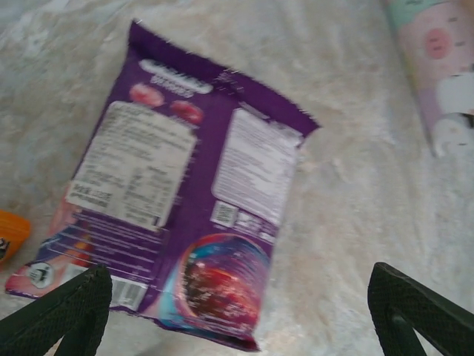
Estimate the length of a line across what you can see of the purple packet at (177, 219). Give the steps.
True size ≈ 14.9 cm
Endpoints: (133, 313), (246, 76)
Size in pixels = √((246 - 133)² + (313 - 76)²) = 263 px
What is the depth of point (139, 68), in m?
0.164
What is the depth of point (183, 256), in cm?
14.6
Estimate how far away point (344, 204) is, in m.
0.240
